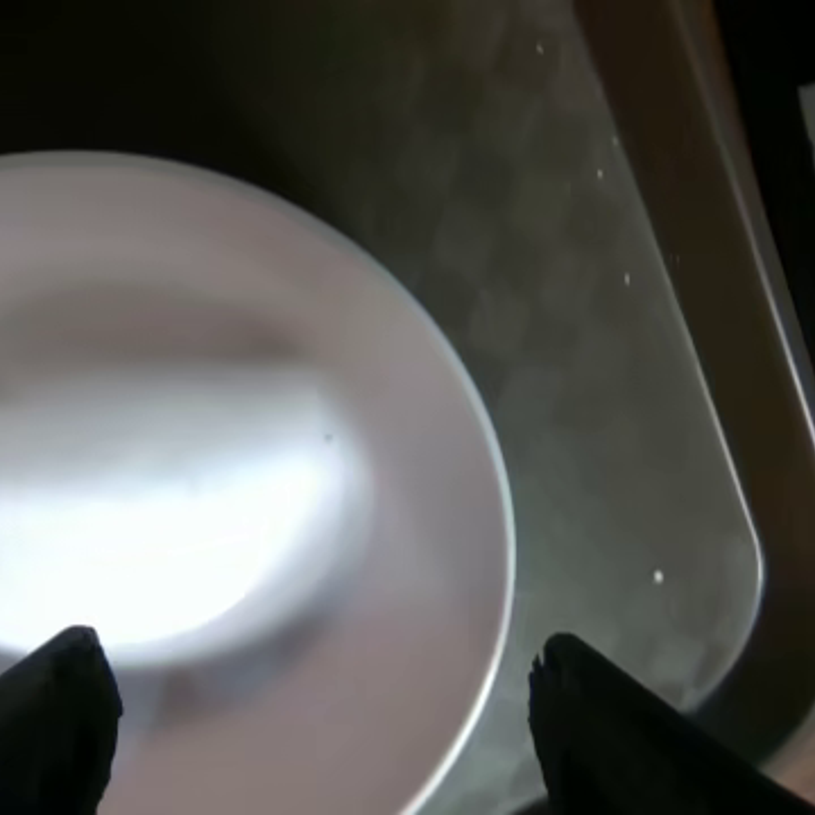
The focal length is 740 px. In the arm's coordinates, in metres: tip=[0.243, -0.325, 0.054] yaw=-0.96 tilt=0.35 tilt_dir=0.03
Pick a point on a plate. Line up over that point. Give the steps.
Plate: pixel (69, 397)
Going straight down, the gripper lands at: (267, 539)
Gap right in the image ≈ -0.037 m
Gap up in the image ≈ 0.028 m
Image right, in the arm's axes = (cos(yaw), sin(yaw)) = (cos(-0.96), sin(-0.96)) = (0.574, -0.819)
Image up, in the arm's axes = (-sin(yaw), cos(yaw)) = (0.819, 0.574)
Move = gap right × image right + gap up × image up = -0.037 × (0.574, -0.819) + 0.028 × (0.819, 0.574) = (0.002, 0.046) m
New position = tip + move = (0.243, -0.325) + (0.002, 0.046) = (0.245, -0.279) m
Distance to move = √(0.002² + 0.046²) = 0.046 m
Already lined up (within 0.02 m)? 0.046 ≥ 0.02, so no
